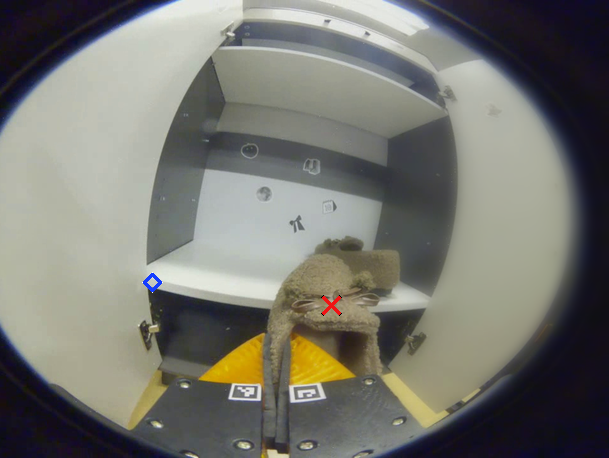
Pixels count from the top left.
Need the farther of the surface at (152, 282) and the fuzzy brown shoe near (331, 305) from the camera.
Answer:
the surface at (152, 282)
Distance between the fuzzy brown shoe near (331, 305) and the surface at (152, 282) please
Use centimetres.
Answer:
23.5 cm
